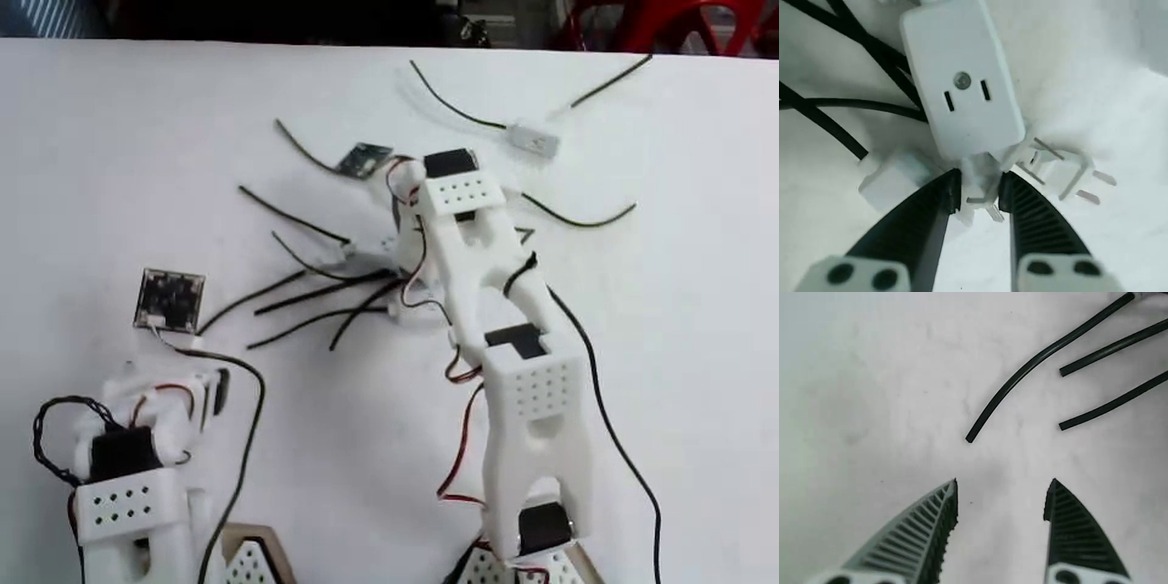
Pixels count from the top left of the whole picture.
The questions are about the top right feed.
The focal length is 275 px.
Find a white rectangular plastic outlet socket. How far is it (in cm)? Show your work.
Position in the image: (962, 78)
Opposite edges: (917, 90), (1006, 64)
Size in pixels = sqrt((1006 - 917)^2 + (90 - 64)^2) = 93 px
True size ≈ 3.0 cm
Distance = focal length * true size / size in pixels = 275 * 3.0 / 93 = 8.9 cm
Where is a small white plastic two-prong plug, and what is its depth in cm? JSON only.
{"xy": [980, 193], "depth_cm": 12.4}
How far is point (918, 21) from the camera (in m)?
0.083
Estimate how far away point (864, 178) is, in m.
0.134
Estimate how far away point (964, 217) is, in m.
0.125
